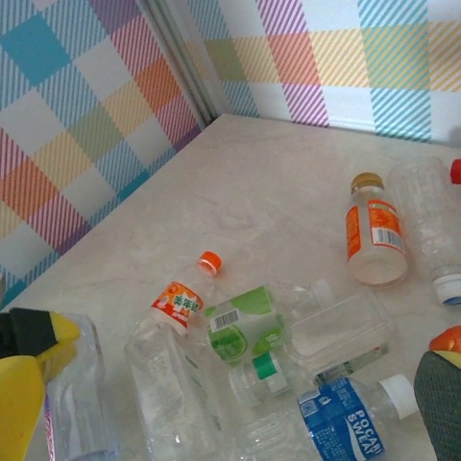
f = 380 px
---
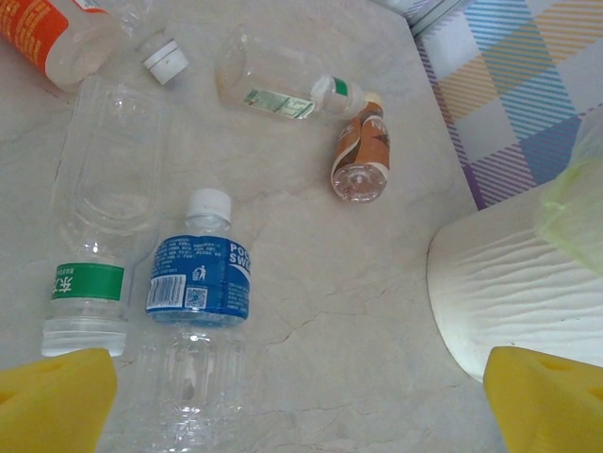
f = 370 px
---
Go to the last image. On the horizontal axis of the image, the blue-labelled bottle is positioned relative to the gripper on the left.
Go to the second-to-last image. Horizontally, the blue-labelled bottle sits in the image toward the right.
